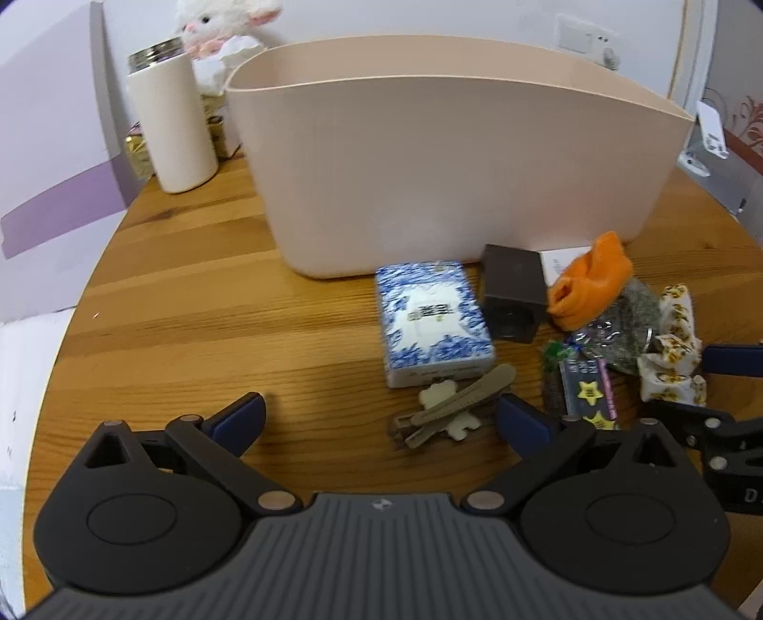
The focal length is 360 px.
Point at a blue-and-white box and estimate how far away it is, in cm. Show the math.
Pixel: (431, 322)
Endpoints: (381, 328), (483, 316)
Span in pixels = sqrt((483 - 381)^2 + (328 - 316)^2) = 103 px
Actual span ≈ 4.8 cm
Depth = focal length * actual span / span in pixels = 360 * 4.8 / 103 = 16.8 cm
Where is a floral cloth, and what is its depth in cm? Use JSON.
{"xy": [673, 344], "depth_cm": 13.3}
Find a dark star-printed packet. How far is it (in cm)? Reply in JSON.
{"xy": [589, 390], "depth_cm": 13.2}
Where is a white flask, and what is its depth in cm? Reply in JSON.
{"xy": [174, 124], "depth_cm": 25.0}
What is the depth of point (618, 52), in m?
0.470
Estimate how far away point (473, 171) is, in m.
0.153
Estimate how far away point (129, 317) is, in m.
0.196
